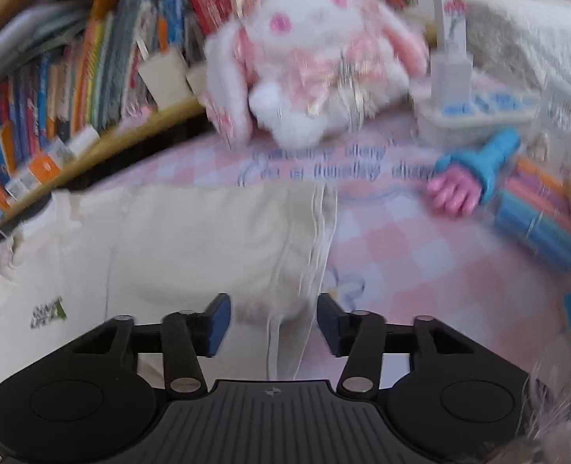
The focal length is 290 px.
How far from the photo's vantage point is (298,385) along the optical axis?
0.056m

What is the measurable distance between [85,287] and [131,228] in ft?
0.265

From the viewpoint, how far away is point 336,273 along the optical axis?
194mm

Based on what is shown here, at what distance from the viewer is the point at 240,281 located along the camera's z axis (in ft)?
0.688

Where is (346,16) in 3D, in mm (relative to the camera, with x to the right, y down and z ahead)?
(57, -189, 203)

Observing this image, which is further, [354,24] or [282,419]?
[354,24]

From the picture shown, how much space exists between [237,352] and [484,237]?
0.622 feet

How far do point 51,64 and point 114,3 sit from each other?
0.131 meters

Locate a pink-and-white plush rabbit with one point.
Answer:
(312, 66)

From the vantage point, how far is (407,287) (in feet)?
0.572

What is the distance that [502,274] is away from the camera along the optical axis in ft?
0.515

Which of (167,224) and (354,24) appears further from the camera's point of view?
(167,224)

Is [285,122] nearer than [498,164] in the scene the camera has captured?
No

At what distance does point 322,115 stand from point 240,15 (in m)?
0.124

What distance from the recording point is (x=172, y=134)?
36.6 centimetres

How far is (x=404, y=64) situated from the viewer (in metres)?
0.247

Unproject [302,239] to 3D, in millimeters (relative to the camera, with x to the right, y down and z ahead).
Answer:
(12, 5, 213)

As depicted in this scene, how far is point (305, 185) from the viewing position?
0.244 metres
